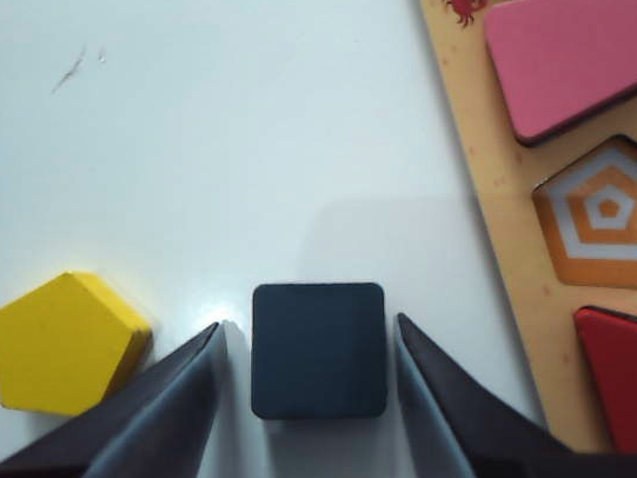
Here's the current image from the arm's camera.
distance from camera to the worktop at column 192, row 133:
14.4cm.
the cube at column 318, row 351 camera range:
12.6cm.
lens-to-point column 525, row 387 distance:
13.0cm.
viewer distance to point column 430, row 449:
9.3cm.
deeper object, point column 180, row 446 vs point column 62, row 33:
Point column 62, row 33.
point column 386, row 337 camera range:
13.5cm.
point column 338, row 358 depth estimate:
12.6cm.
